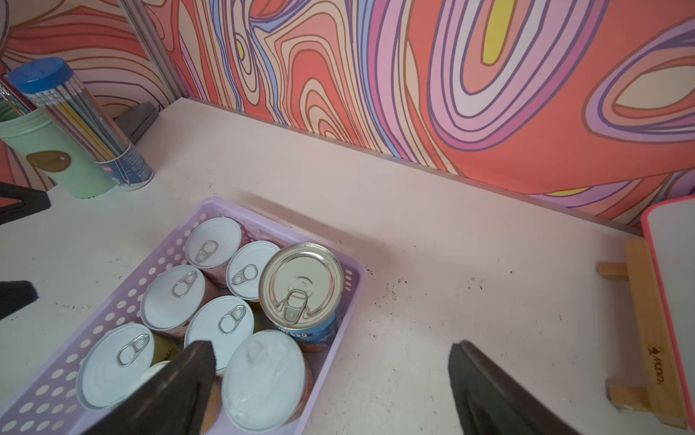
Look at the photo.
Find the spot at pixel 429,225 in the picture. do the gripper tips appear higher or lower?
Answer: Lower.
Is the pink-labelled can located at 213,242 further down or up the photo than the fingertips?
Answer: Up.
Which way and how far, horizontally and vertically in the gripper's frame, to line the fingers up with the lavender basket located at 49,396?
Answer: 29.1 cm left and 17.3 cm down.
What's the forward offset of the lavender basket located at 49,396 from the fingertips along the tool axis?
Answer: 7.9 cm.
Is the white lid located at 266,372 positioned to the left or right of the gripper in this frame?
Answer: Left.
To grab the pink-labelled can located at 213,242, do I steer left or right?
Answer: Left.
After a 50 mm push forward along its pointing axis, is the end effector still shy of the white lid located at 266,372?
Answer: Yes.
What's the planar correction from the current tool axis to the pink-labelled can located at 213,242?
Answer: 17.2 cm left and 9.2 cm down.
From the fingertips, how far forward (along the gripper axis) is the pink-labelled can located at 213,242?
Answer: 22.4 cm.
